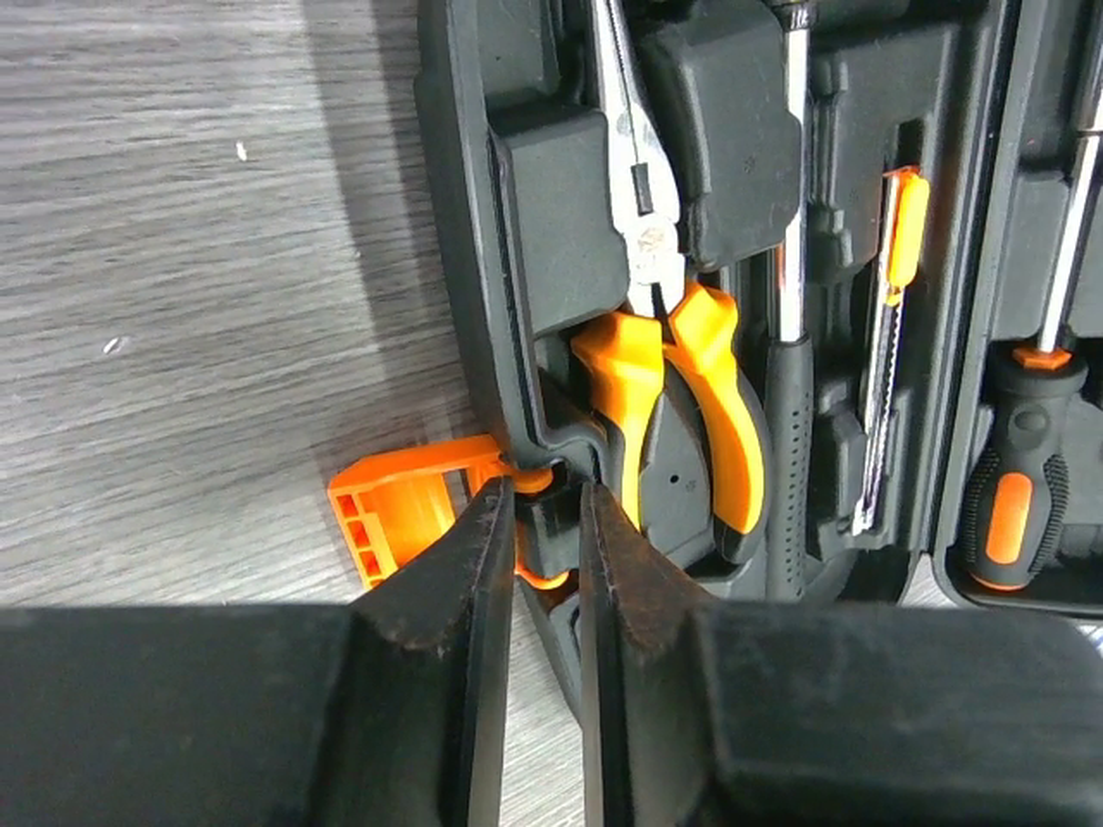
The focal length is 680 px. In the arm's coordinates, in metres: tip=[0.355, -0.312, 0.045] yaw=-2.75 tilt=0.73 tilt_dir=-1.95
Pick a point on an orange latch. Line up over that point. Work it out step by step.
Orange latch: at (392, 500)
Spot straight below the gripper: (541, 493)
Gap right in the picture: about -0.029 m
Gap up in the picture: about -0.001 m
Picture right, in the arm's axes = (cos(yaw), sin(yaw)) = (cos(-2.75), sin(-2.75)) = (-0.924, -0.382)
Picture up, in the arm's axes = (-sin(yaw), cos(yaw)) = (0.382, -0.924)
Move = gap right * picture right + gap up * picture up = -0.029 * (-0.924, -0.382) + (-0.001) * (0.382, -0.924) = (0.026, 0.012) m
Target = tip + move = (0.355, -0.312) + (0.026, 0.012) = (0.381, -0.300) m
Distance to move = sqrt(0.026^2 + 0.012^2) = 0.029 m
Lined up before the move (within 0.02 m)? 0.029 >= 0.02, so no
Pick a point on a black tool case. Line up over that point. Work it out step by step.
Black tool case: at (955, 87)
Spot straight below the gripper: (541, 493)
Gap right in the picture: about 0.116 m
Gap up in the picture: about 0.088 m
Picture right, in the arm's axes = (cos(yaw), sin(yaw)) = (cos(-2.75), sin(-2.75)) = (-0.924, -0.382)
Picture up, in the arm's axes = (-sin(yaw), cos(yaw)) = (0.382, -0.924)
Move = gap right * picture right + gap up * picture up = 0.116 * (-0.924, -0.382) + 0.088 * (0.382, -0.924) = (-0.074, -0.126) m
Target = tip + move = (0.355, -0.312) + (-0.074, -0.126) = (0.281, -0.438) m
Distance to move = sqrt((-0.074)^2 + (-0.126)^2) = 0.146 m
Lined up before the move (within 0.02 m)? 0.146 >= 0.02, so no
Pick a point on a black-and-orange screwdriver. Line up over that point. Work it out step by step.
Black-and-orange screwdriver: at (1017, 495)
Spot straight below the gripper: (541, 493)
Gap right in the picture: about 0.175 m
Gap up in the picture: about -0.037 m
Picture right, in the arm's axes = (cos(yaw), sin(yaw)) = (cos(-2.75), sin(-2.75)) = (-0.924, -0.382)
Picture up, in the arm's axes = (-sin(yaw), cos(yaw)) = (0.382, -0.924)
Move = gap right * picture right + gap up * picture up = 0.175 * (-0.924, -0.382) + (-0.037) * (0.382, -0.924) = (-0.176, -0.033) m
Target = tip + move = (0.355, -0.312) + (-0.176, -0.033) = (0.179, -0.345) m
Distance to move = sqrt((-0.176)^2 + (-0.033)^2) = 0.179 m
Lined up before the move (within 0.02 m)? 0.179 >= 0.02, so no
